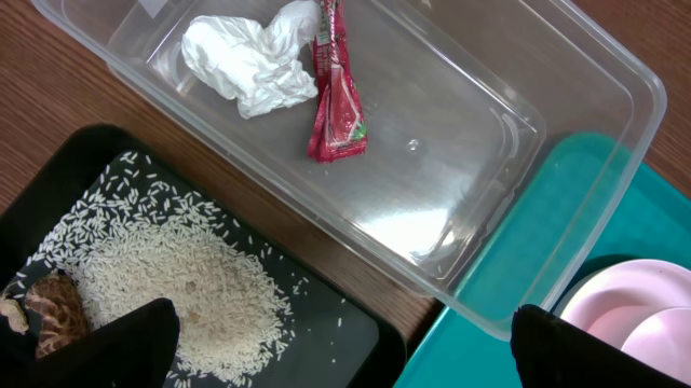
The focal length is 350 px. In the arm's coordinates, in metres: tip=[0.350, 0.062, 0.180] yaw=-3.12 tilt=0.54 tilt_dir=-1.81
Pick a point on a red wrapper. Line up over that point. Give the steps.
Red wrapper: at (339, 135)
Where the gripper would land: (309, 253)
Gap right in the image ≈ 0.019 m
Gap up in the image ≈ 0.089 m
Image right, in the arm's axes = (cos(yaw), sin(yaw)) = (cos(-3.12), sin(-3.12)) = (-1.000, -0.022)
Image up, in the arm's axes = (-sin(yaw), cos(yaw)) = (0.022, -1.000)
Move = gap right × image right + gap up × image up = 0.019 × (-1.000, -0.022) + 0.089 × (0.022, -1.000) = (-0.017, -0.089) m
Target = tip + move = (0.350, 0.062) + (-0.017, -0.089) = (0.333, -0.027) m
Distance to move = √((-0.017)² + (-0.089)²) = 0.091 m
Lined up already (within 0.02 m)? 0.091 ≥ 0.02, so no
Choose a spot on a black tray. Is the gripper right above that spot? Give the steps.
Black tray: at (365, 337)
Where the gripper would land: (309, 253)
Gap right in the image ≈ 0.046 m
Gap up in the image ≈ -0.067 m
Image right, in the arm's axes = (cos(yaw), sin(yaw)) = (cos(-3.12), sin(-3.12)) = (-1.000, -0.022)
Image up, in the arm's axes = (-sin(yaw), cos(yaw)) = (0.022, -1.000)
Move = gap right × image right + gap up × image up = 0.046 × (-1.000, -0.022) + (-0.067) × (0.022, -1.000) = (-0.047, 0.066) m
Target = tip + move = (0.350, 0.062) + (-0.047, 0.066) = (0.303, 0.128) m
Distance to move = √((-0.047)² + 0.066²) = 0.081 m
Lined up (within 0.02 m)? 0.081 ≥ 0.02, so no
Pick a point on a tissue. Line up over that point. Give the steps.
Tissue: at (241, 55)
Where the gripper would land: (309, 253)
Gap right in the image ≈ -0.048 m
Gap up in the image ≈ 0.130 m
Image right, in the arm's axes = (cos(yaw), sin(yaw)) = (cos(-3.12), sin(-3.12)) = (-1.000, -0.022)
Image up, in the arm's axes = (-sin(yaw), cos(yaw)) = (0.022, -1.000)
Move = gap right × image right + gap up × image up = -0.048 × (-1.000, -0.022) + 0.130 × (0.022, -1.000) = (0.051, -0.129) m
Target = tip + move = (0.350, 0.062) + (0.051, -0.129) = (0.401, -0.067) m
Distance to move = √(0.051² + (-0.129)²) = 0.139 m
Lined up already (within 0.02 m)? 0.139 ≥ 0.02, so no
